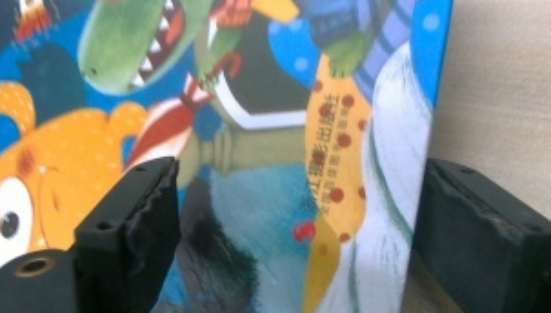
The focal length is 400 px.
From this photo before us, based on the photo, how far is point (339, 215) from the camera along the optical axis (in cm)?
8.5

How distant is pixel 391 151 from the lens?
8.4cm

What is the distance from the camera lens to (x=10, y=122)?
6.16 inches

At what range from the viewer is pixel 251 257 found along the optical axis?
9.0 cm

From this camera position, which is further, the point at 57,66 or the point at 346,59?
the point at 57,66

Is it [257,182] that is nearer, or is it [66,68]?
[257,182]

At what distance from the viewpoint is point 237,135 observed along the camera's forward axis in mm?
99

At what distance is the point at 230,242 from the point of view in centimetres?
9.3

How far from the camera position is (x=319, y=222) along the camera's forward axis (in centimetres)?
8.6

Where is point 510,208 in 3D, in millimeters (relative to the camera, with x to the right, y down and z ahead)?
(40, 9, 69)

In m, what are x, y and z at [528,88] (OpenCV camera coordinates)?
(0.080, -0.022, 0.128)

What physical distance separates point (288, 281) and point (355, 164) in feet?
0.095

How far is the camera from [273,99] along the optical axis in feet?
0.318

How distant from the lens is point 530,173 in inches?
4.51

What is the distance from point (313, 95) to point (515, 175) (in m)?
0.068

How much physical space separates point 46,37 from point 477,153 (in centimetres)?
16.9

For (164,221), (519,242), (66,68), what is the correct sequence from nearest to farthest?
(519,242), (164,221), (66,68)

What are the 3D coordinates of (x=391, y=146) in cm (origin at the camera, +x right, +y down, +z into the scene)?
(2.4, -0.2, 8.4)

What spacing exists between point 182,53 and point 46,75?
0.073m

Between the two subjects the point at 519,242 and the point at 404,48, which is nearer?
the point at 519,242

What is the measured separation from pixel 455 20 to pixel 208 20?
0.321 feet

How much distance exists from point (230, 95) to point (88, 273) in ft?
0.181

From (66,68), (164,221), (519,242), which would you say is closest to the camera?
(519,242)
